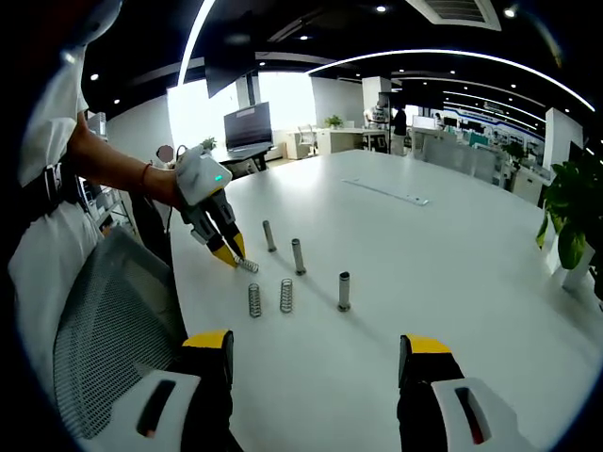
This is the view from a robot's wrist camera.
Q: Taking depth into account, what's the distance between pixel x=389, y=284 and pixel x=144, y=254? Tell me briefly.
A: Looks like 17.1 inches.
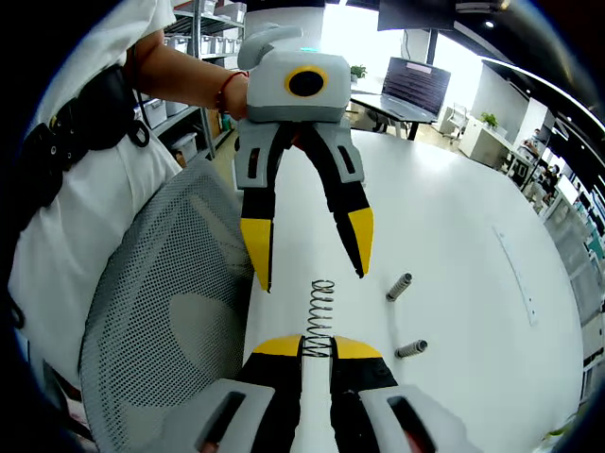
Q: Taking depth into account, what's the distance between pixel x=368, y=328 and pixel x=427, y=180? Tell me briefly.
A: Looks like 17.1 inches.
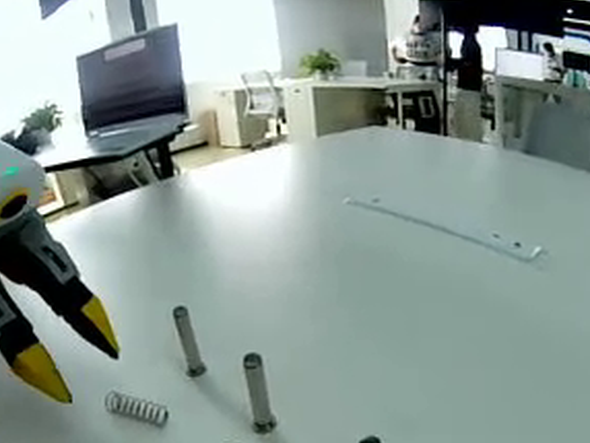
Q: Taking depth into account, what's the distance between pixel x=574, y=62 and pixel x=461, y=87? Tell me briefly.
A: Looks like 109.5 inches.
